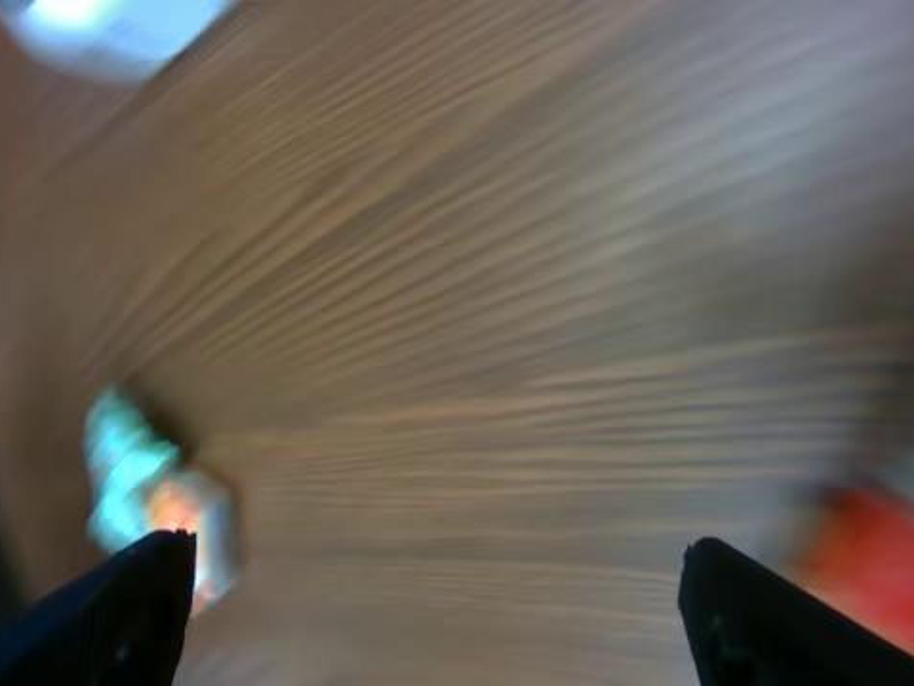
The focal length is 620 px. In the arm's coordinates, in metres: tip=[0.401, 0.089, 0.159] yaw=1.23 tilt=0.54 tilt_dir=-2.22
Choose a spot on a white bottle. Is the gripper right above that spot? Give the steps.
White bottle: pixel (103, 39)
Where the gripper would land: (661, 330)
Error right in the picture ≈ -0.268 m
Error up in the picture ≈ 0.120 m
Picture right, in the arm's axes = (cos(yaw), sin(yaw)) = (cos(1.23), sin(1.23)) = (0.334, 0.942)
Picture up, in the arm's axes = (-sin(yaw), cos(yaw)) = (-0.942, 0.334)
Move = error right * picture right + error up * picture up = -0.268 * (0.334, 0.942) + 0.120 * (-0.942, 0.334) = (-0.203, -0.212) m
Target = tip + move = (0.401, 0.089) + (-0.203, -0.212) = (0.198, -0.123) m
Distance to move = sqrt((-0.203)^2 + (-0.212)^2) = 0.294 m
Lined up (within 0.02 m)? 0.294 >= 0.02, so no
